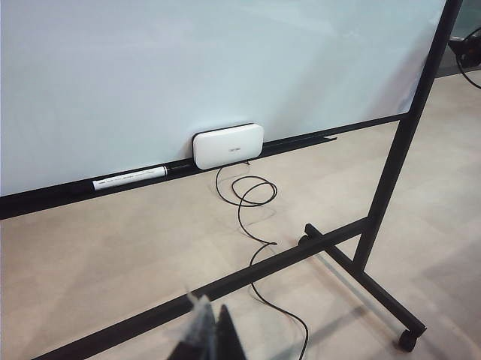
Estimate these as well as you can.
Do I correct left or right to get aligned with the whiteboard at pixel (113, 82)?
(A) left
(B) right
(A) left
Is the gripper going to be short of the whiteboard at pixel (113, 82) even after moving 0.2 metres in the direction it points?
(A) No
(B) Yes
(B) Yes
